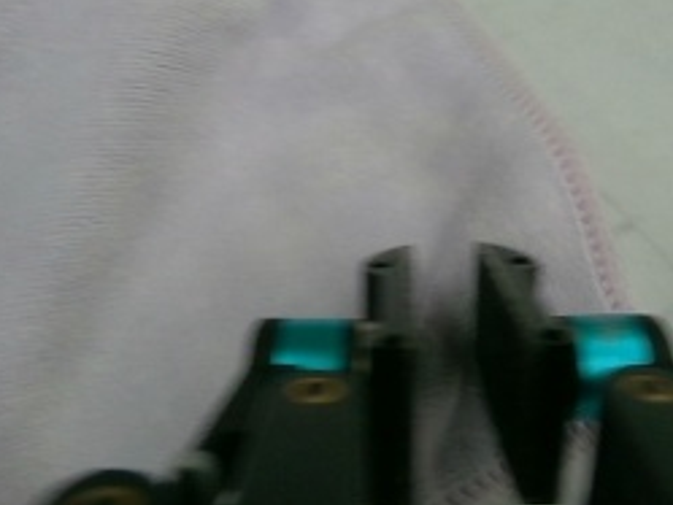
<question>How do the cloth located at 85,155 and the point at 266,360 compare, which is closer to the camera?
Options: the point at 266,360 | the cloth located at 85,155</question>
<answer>the point at 266,360</answer>
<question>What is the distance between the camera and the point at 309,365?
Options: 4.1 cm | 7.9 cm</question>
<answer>7.9 cm</answer>
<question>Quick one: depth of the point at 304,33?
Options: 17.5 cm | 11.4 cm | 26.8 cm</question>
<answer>17.5 cm</answer>
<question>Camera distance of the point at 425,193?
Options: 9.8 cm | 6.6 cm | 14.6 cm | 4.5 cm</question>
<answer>14.6 cm</answer>
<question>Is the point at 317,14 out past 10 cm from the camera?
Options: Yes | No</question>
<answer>Yes</answer>
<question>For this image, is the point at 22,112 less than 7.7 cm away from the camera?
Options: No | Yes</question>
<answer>No</answer>
